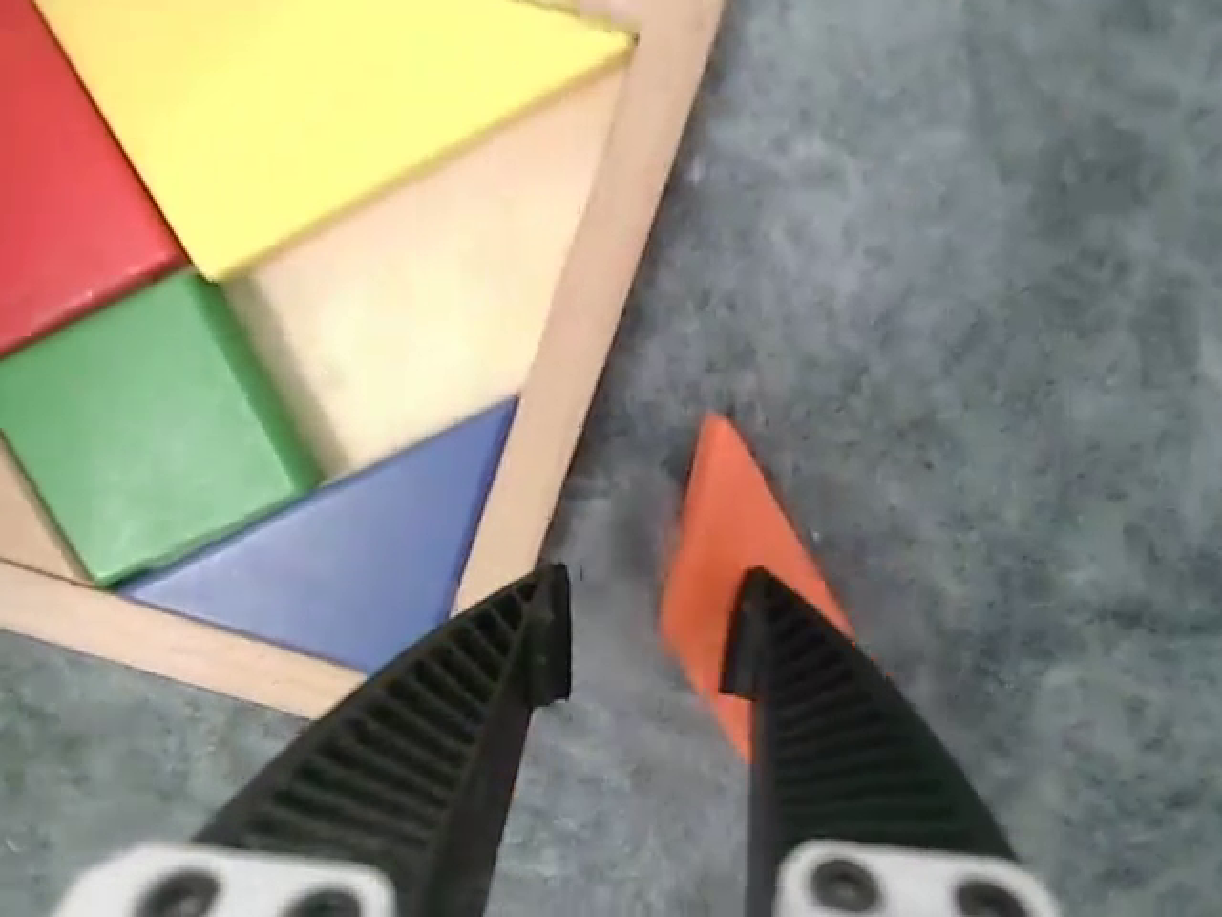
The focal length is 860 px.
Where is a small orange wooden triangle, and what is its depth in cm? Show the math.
Position in the image: (730, 545)
Opposite edges: (658, 628), (804, 544)
Size in the image = √((804 - 658)² + (628 - 544)²) = 168 px
Physical size ≈ 2.6 cm
Depth = focal length × physical size / size in the image = 860 × 2.6 / 168 = 13.3 cm
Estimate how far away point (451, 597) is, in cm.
13.4
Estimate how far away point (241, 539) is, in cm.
13.2
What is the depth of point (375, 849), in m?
0.079
